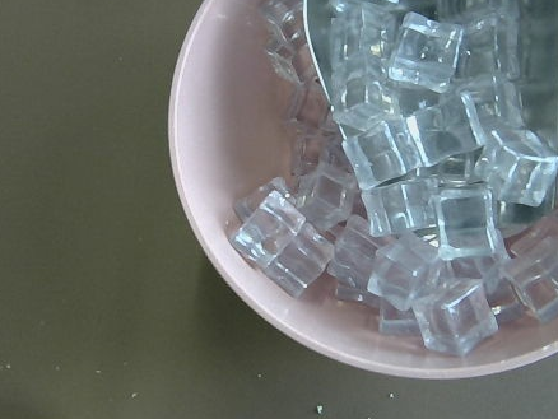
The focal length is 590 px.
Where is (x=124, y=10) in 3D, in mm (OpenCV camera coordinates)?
(-94, -120, 358)

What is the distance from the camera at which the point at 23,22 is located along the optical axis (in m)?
0.36

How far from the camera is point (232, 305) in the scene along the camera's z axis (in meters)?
0.32

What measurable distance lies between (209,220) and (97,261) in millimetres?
120

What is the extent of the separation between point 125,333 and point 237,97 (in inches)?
5.67

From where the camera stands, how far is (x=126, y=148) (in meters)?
0.34

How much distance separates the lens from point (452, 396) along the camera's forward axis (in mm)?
296

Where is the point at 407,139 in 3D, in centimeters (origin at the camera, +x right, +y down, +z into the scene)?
(5.1, -2.8, 23.2)

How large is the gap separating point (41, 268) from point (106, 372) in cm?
7.1

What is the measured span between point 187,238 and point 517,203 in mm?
177

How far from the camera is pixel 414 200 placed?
0.23 meters

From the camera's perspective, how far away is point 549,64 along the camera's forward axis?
0.23m

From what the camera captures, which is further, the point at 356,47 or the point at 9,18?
the point at 9,18

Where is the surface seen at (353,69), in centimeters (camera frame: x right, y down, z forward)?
(3.1, -5.8, 24.1)

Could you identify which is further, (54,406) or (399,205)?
(54,406)

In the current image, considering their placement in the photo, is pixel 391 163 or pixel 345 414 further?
pixel 345 414

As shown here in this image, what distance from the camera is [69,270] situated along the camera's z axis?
1.099ft

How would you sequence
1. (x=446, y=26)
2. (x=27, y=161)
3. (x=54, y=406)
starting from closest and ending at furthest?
(x=446, y=26) → (x=54, y=406) → (x=27, y=161)

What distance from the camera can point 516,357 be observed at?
0.21m

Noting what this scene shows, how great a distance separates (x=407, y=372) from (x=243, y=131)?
0.14 m

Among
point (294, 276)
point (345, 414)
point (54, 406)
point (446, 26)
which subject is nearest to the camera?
point (446, 26)

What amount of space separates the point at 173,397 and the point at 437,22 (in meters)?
0.23

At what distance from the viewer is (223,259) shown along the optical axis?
23.0 centimetres
